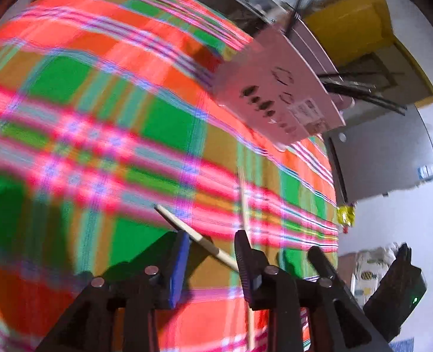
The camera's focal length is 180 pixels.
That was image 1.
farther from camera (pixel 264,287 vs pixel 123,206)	pixel 123,206
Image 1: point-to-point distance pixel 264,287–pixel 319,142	18.2 inches
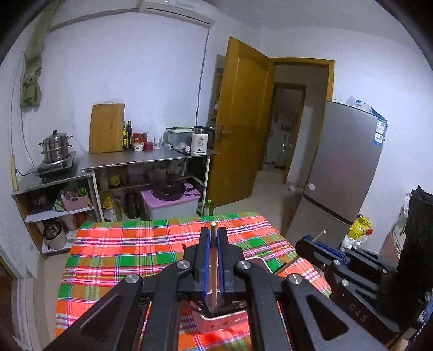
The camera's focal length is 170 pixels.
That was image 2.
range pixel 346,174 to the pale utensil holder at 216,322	45.7 inches
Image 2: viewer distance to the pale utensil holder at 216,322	9.5 inches
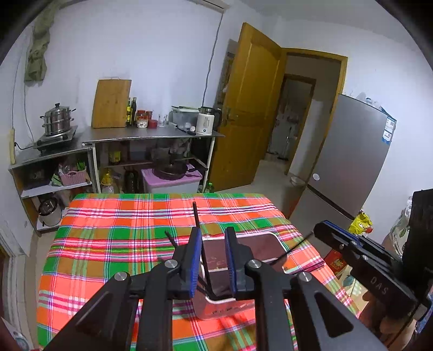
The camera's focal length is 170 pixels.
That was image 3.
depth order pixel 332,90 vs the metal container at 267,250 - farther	pixel 332,90
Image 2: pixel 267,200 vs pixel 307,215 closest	pixel 307,215
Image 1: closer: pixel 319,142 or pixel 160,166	pixel 160,166
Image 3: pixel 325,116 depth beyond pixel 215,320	76.0 inches
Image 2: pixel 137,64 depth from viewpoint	42.6 inches
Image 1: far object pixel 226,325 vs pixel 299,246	pixel 299,246
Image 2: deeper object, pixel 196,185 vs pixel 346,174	pixel 196,185
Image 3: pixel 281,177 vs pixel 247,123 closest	pixel 247,123
